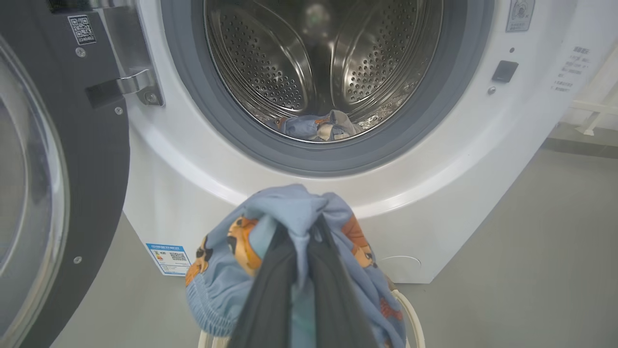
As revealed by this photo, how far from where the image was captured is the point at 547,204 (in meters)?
0.729

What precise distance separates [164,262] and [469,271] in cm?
62.1

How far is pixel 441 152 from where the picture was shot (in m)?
0.294

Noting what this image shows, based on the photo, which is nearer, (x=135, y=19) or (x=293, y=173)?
(x=135, y=19)

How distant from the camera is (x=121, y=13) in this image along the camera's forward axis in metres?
0.216

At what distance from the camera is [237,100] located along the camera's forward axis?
33.7 centimetres

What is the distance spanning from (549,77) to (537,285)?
20.69 inches

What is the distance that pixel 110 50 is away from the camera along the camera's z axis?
205mm

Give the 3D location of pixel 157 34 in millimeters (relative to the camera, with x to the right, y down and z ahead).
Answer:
(-155, -138, 239)

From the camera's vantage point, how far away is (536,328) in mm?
432

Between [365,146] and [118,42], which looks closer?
[118,42]

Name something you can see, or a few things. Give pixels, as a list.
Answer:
- perforated steel drum (270,62)

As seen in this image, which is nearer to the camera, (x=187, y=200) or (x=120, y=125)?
(x=120, y=125)

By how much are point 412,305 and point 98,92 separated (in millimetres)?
562

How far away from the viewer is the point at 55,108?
6.40 inches

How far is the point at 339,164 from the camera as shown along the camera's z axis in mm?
311

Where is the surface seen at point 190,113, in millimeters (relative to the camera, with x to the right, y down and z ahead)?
(-140, -65, 283)

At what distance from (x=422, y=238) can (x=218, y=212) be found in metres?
0.318
